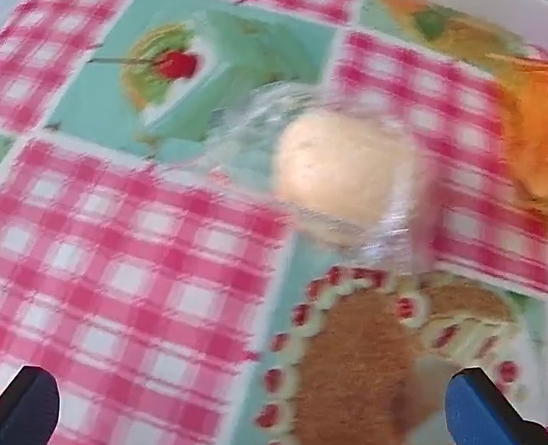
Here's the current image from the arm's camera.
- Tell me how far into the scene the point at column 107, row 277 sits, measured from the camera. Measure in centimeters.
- 16.5 cm
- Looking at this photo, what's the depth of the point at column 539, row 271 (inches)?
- 7.5 in
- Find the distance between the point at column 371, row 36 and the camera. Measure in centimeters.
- 24.5 cm
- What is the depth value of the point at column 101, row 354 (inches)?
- 5.9 in
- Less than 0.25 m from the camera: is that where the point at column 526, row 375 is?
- Yes
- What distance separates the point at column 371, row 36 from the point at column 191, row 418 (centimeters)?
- 21.3 cm
